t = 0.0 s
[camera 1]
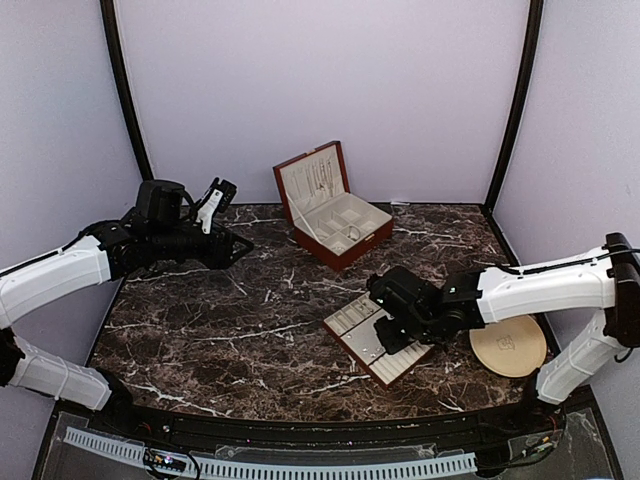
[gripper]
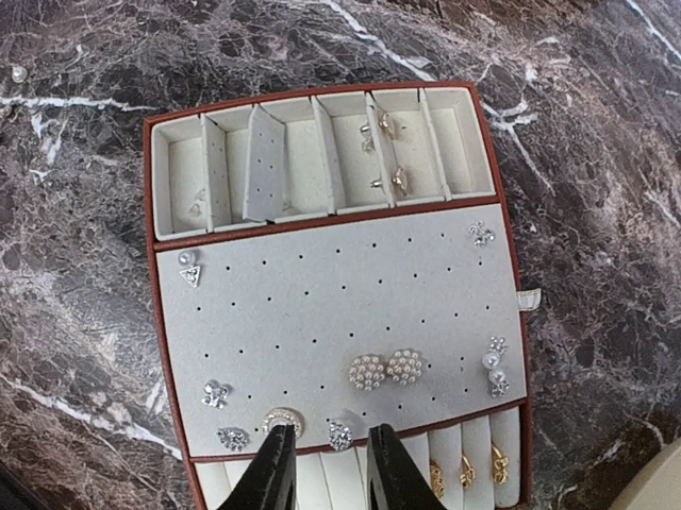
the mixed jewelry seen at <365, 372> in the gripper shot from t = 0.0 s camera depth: 13.2 centimeters.
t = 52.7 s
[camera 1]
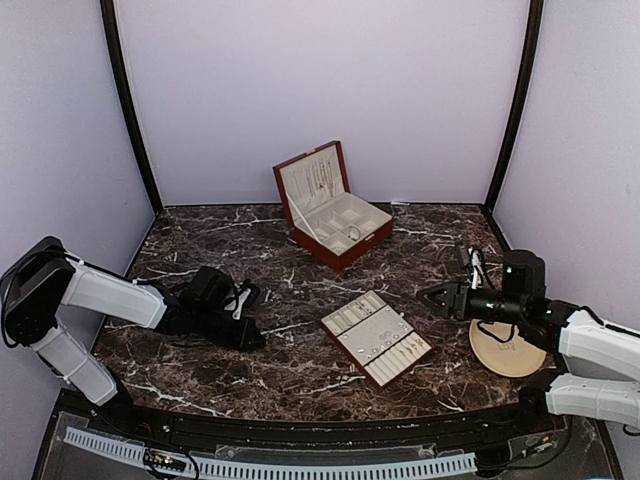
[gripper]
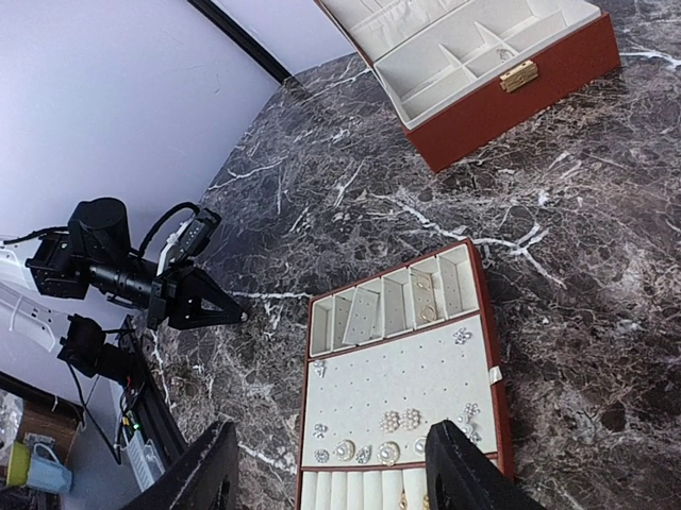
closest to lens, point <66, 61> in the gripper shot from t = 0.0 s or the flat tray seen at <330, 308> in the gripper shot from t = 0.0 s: The flat tray seen at <330, 308> in the gripper shot from t = 0.0 s.
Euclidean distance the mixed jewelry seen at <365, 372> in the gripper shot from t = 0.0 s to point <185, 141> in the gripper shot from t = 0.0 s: 12.8 centimeters.
